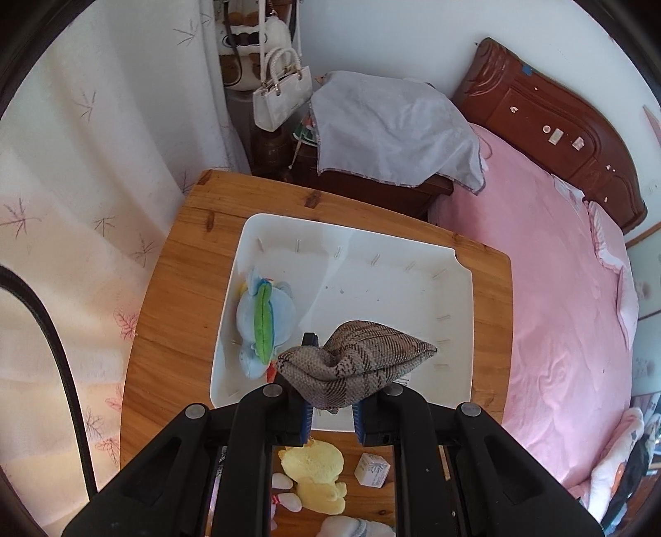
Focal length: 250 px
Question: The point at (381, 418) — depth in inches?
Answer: 2.8 inches.

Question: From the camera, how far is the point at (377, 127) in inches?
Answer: 20.3 inches.

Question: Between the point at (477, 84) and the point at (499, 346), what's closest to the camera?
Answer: The point at (499, 346).

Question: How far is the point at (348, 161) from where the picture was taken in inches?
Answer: 22.4 inches.

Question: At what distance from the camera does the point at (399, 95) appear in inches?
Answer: 19.6 inches.

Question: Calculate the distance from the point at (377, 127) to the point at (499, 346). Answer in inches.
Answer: 20.7 inches.

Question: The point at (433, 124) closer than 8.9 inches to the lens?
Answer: No.

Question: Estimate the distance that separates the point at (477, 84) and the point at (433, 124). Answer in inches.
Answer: 10.9 inches.

